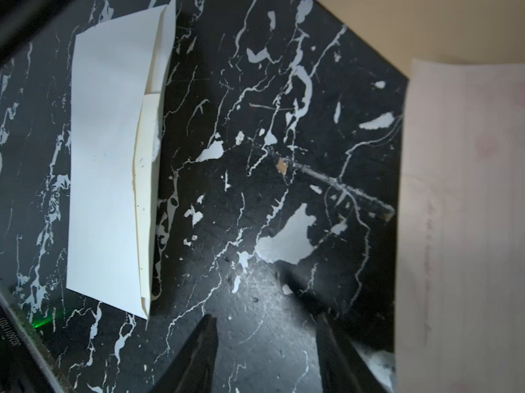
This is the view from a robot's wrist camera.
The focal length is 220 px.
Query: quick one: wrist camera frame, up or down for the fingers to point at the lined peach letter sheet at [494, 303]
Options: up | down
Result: up
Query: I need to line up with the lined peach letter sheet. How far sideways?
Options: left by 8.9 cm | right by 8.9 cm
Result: right by 8.9 cm
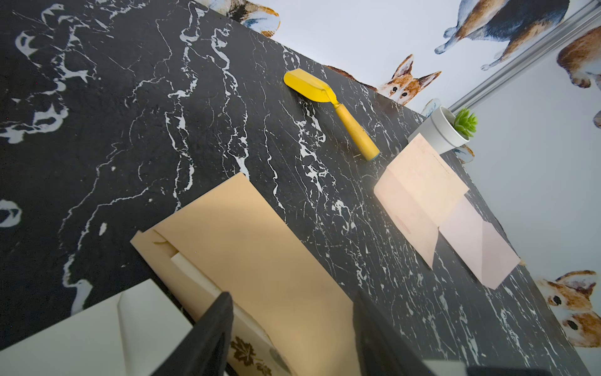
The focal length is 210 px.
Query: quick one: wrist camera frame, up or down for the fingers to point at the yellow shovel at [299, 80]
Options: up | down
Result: up
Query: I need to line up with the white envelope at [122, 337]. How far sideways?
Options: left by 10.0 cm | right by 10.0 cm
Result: left by 10.0 cm
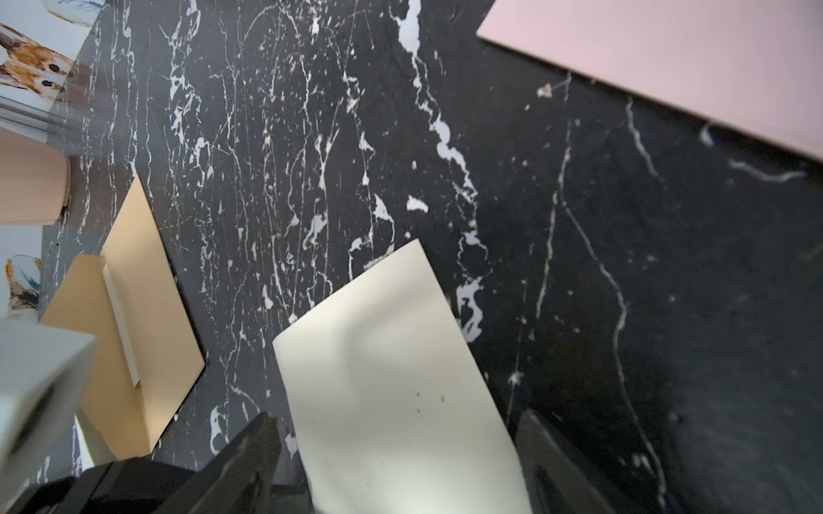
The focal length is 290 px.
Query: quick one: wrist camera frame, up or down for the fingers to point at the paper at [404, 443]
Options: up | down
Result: down
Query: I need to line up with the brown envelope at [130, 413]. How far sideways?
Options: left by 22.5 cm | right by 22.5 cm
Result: left by 22.5 cm
